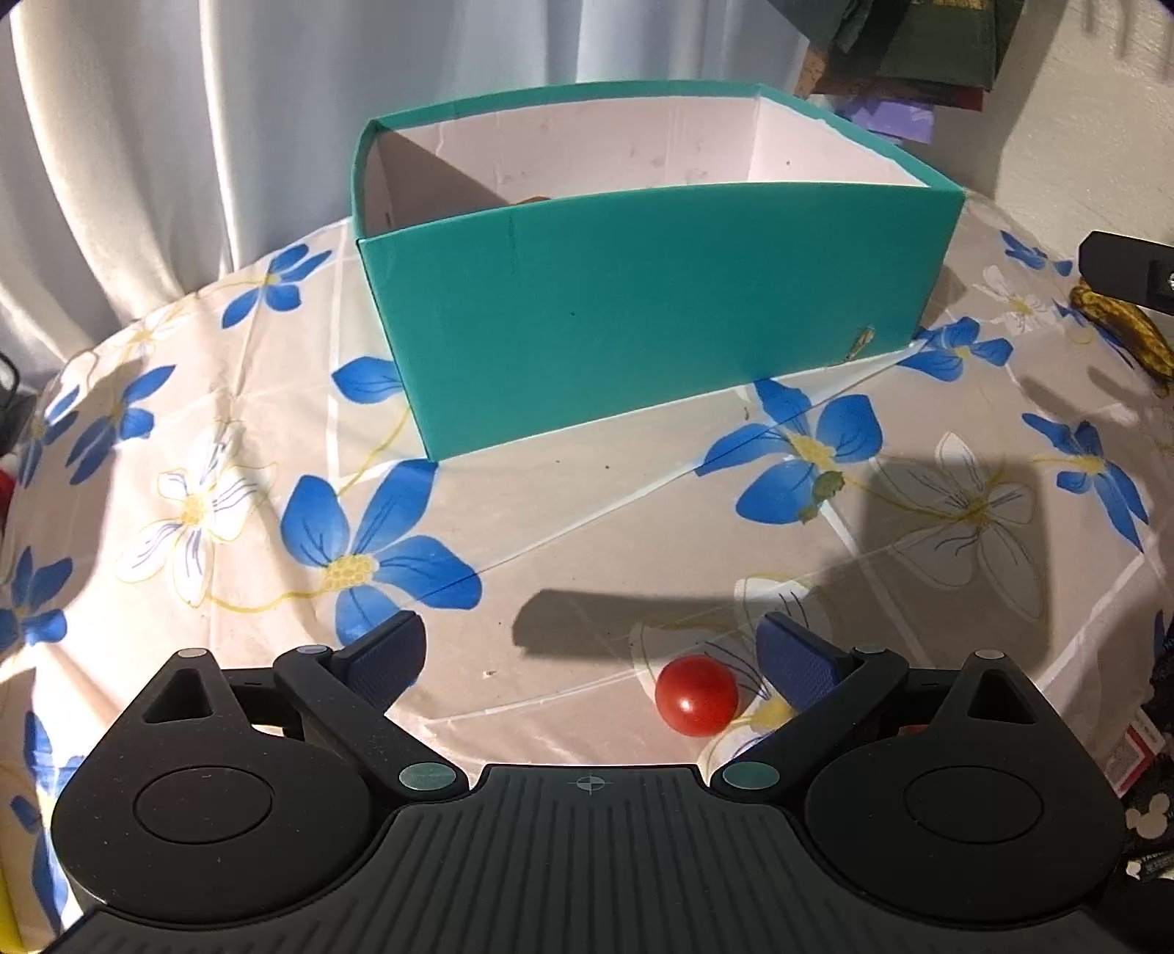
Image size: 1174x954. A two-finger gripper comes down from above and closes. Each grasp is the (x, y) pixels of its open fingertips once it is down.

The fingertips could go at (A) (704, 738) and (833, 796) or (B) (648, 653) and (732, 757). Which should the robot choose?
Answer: B

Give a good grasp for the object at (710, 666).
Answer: [[630, 663], [755, 737]]

